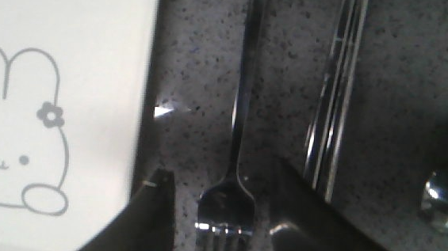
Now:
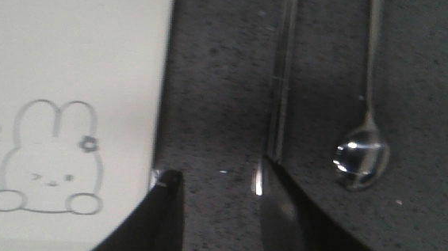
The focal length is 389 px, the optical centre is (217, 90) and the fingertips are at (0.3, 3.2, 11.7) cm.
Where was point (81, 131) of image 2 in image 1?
[40, 95]
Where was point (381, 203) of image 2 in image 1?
out of view
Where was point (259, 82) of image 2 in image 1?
[311, 45]
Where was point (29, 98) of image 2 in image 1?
out of view
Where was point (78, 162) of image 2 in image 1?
[35, 140]
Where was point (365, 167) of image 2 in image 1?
out of view
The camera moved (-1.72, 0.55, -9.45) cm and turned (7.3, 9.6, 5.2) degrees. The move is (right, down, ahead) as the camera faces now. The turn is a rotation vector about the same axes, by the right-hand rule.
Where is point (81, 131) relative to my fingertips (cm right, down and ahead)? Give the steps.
Match in image 1: (40, 95)
Lens distortion: small
Without the rotation = (40, 95) rotated by (-7.3, -9.6, -5.2) degrees = (-45, 169)
Disparity in x = -45 − 81 = -126 px
Pixels from centre = -45 − 217 = -262 px
Depth = (focal length × move right − pixels from centre × move ahead) ÷ disparity = (389 × (-1.72) − (-262) × (-9.45)) ÷ (-126) = (-669.08 − 2475.9) ÷ (-126) = -3144.98 ÷ (-126) = 25.0 cm
Right of the camera = (x − centre x) × depth ÷ focal length = (81 − 217) × 25.0 ÷ 389 = -8.7 cm
Down from the camera = (y − centre y) × depth ÷ focal length = (131 − 90) × 25.0 ÷ 389 = 2.6 cm
From the fingertips = (right, down, depth) − fingertips = (-8.7, 2.6, 25.0) − (0.3, 3.2, 11.7) = (-9.0, -0.6, 13.3) cm
Between the fingers? no
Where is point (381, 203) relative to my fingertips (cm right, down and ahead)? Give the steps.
Match in image 1: out of view, so can't triangulate
Depth ≈ 27.0 cm
Right of the camera = (x − centre x) × depth ÷ focal length = (381 − 217) × 27.0 ÷ 389 = 11.4 cm
Down from the camera = (y − centre y) × depth ÷ focal length = (203 − 90) × 27.0 ÷ 389 = 7.8 cm
From the fingertips = (right, down, depth) − fingertips = (11.4, 7.8, 27.0) − (0.3, 3.2, 11.7) = (11.1, 4.6, 15.3) cm
Between the fingers? no
